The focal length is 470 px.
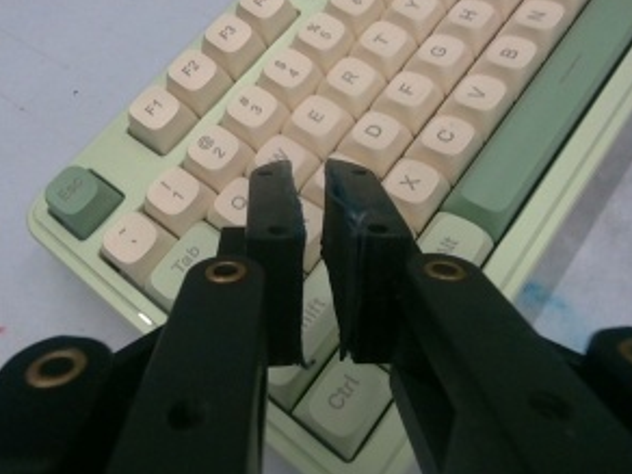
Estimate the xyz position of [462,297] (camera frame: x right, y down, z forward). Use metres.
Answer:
(0.022, 0.009, 0.073)

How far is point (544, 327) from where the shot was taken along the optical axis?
0.144m

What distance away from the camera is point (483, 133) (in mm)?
145

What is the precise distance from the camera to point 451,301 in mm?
72

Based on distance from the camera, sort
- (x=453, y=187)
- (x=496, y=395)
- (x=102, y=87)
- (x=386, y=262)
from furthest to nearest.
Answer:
(x=102, y=87), (x=453, y=187), (x=386, y=262), (x=496, y=395)

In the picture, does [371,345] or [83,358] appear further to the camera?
[371,345]

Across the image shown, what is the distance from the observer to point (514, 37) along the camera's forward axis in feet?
0.507

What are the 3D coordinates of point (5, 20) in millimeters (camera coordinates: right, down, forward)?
(-175, -122, 250)

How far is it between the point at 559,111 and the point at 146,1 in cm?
20.7

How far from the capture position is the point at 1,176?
200 millimetres

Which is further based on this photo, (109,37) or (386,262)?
(109,37)

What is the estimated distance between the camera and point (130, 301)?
0.136m

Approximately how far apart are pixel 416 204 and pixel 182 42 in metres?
0.153

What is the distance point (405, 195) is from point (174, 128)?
7.8cm

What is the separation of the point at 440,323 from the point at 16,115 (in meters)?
0.231

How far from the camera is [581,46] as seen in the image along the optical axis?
151 mm

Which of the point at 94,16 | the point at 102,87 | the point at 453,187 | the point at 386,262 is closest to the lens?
the point at 386,262

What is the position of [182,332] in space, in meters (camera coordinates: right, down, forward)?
(-0.018, 0.013, 0.063)

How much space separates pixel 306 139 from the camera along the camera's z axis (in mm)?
148

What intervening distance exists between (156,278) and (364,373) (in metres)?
0.062

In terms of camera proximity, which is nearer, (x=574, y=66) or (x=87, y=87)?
(x=574, y=66)

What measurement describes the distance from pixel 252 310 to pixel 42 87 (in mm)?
216

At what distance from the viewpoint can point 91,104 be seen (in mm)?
211
